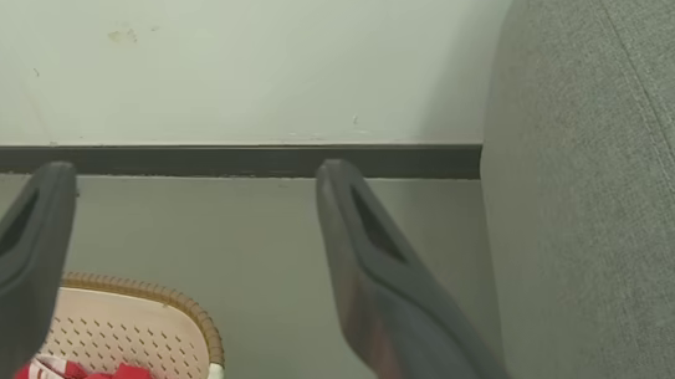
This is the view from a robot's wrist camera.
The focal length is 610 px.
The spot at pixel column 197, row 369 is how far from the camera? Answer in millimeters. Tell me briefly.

Maybe 497 mm.

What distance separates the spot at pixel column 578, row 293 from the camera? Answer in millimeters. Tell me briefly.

That's 287 mm.

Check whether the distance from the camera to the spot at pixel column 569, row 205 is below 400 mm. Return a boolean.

True

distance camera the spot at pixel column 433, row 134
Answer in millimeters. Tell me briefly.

669 mm from the camera.

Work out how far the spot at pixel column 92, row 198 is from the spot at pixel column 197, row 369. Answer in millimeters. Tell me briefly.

Close to 338 mm.

